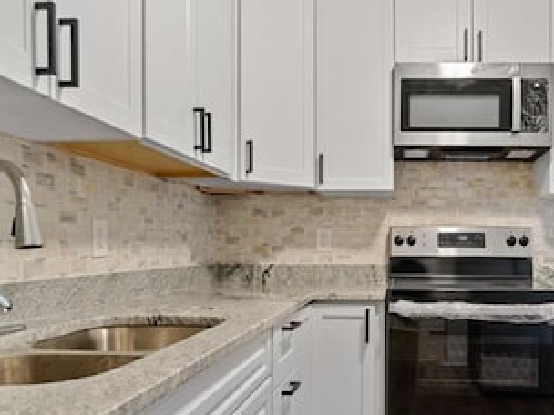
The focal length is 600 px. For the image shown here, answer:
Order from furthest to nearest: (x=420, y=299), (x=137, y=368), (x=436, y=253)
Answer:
(x=436, y=253) → (x=420, y=299) → (x=137, y=368)

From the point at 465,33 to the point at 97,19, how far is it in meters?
1.86

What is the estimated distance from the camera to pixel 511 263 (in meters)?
2.88

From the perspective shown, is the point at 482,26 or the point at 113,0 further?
the point at 482,26

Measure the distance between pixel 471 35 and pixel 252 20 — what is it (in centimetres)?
101

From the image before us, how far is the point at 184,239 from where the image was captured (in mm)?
2850

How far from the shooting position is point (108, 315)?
1815 mm

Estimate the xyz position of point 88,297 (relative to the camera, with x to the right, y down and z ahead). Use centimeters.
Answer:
(-56, 28, 198)

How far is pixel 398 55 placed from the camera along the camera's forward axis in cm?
279

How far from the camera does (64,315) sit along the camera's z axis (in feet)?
5.95

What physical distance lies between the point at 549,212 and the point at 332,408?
1483 mm

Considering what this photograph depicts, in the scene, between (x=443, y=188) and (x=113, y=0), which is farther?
(x=443, y=188)

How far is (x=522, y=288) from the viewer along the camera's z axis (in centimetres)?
249

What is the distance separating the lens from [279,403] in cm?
209

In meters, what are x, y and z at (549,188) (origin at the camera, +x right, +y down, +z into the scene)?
(1.29, -0.09, 2.65)

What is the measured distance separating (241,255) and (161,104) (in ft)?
5.13

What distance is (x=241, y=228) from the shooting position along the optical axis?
3250 mm

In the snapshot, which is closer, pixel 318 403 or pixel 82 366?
pixel 82 366

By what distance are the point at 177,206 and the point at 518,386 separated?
1681mm

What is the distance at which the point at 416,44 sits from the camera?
2.77m

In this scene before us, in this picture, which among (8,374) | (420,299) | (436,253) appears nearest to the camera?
(8,374)

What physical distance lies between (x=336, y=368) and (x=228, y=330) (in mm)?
1191

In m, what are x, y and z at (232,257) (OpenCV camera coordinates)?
(-0.22, 0.27, 3.25)
